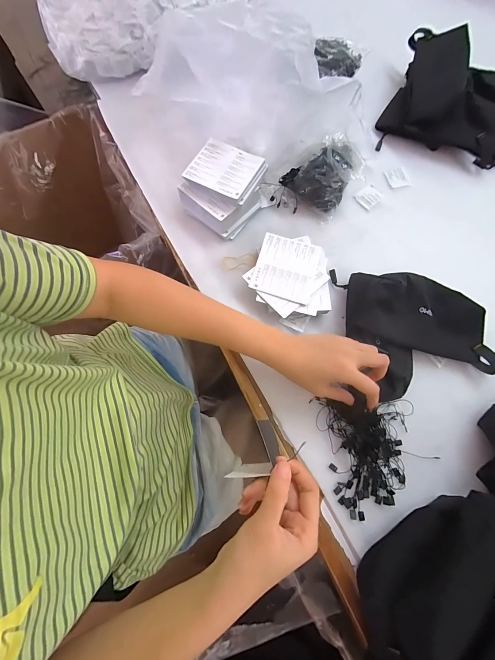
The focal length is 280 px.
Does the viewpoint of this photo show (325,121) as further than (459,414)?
Yes

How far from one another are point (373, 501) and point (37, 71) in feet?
9.00

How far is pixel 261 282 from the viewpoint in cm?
41.8

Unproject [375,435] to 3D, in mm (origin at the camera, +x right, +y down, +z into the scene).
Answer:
(171, 141, 377)

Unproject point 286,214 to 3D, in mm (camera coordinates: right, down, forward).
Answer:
(68, -203, 496)

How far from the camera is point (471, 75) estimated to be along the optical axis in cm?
54.0

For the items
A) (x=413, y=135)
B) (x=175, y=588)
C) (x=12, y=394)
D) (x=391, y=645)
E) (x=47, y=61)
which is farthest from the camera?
(x=47, y=61)

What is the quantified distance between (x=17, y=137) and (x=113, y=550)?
3.374ft

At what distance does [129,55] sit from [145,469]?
74.3 centimetres

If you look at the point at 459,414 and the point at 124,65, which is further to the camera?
the point at 124,65

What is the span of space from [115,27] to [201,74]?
230mm

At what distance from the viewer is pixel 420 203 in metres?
0.50

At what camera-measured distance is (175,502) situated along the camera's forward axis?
36.9 centimetres

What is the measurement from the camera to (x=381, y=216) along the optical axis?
493mm

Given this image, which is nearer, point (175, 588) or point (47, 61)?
point (175, 588)

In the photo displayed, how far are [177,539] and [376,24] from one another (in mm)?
1330

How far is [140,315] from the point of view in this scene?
33.1 centimetres

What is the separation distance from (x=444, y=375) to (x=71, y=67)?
868 mm

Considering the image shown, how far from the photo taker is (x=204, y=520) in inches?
15.74

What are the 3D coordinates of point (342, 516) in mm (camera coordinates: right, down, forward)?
(120, 234, 354)

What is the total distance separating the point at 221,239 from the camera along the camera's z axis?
475 millimetres

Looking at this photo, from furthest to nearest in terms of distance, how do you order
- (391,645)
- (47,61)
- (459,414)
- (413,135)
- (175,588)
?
(47,61) → (413,135) → (459,414) → (391,645) → (175,588)

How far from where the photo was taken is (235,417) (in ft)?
1.60
